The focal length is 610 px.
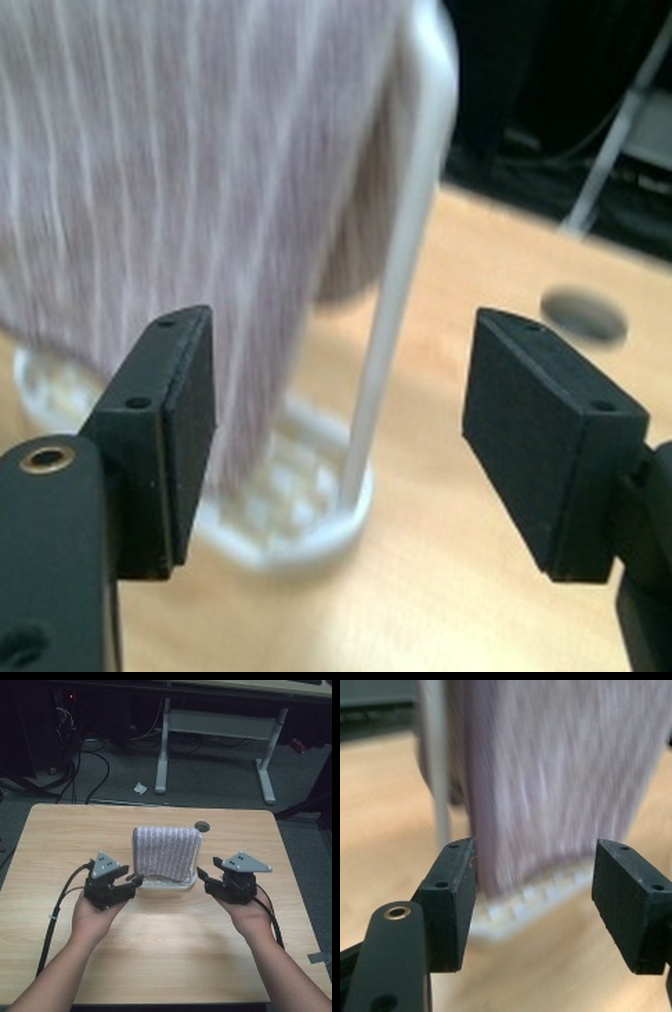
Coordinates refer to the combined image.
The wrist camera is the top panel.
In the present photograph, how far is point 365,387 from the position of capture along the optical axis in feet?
0.589

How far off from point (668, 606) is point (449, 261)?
1.089 ft

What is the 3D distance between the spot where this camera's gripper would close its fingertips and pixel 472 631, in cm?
15.6

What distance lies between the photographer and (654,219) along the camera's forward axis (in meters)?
1.752

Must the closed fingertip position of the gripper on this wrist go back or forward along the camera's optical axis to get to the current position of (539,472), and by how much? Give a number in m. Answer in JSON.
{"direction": "back", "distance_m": 0.029}

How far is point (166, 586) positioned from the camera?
0.716ft

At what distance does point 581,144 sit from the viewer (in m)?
1.837

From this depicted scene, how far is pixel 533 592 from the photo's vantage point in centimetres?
23.7

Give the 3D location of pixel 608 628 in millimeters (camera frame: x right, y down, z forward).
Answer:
(100, 108, 231)

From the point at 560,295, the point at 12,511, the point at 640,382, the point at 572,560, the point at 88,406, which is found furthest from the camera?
the point at 560,295

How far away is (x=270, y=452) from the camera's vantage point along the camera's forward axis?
0.253 metres

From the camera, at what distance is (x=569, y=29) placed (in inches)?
67.95

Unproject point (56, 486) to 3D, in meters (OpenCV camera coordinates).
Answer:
(-0.029, 0.016, 0.062)

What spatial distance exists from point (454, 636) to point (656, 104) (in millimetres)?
1487

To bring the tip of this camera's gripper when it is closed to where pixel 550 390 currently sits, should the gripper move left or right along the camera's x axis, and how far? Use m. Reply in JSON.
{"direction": "right", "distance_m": 0.027}

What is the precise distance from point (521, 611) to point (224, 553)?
0.113 m

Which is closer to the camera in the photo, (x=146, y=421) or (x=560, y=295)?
(x=146, y=421)

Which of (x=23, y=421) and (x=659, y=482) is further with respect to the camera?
(x=23, y=421)

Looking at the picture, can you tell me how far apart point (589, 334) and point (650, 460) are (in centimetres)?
30.2

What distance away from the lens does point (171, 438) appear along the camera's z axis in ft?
0.237

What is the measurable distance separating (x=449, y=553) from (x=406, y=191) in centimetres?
15.9

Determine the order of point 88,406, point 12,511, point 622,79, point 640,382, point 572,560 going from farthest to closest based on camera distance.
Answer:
point 622,79 > point 640,382 > point 88,406 > point 572,560 > point 12,511

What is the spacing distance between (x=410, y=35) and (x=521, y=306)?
0.847 feet

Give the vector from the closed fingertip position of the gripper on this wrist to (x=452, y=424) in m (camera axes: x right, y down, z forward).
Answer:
(0.054, 0.035, 0.180)

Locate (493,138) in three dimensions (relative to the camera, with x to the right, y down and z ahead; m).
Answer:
(0.382, -0.481, 1.509)

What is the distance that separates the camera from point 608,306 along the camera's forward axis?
1.229 feet

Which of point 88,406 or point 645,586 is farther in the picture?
point 88,406
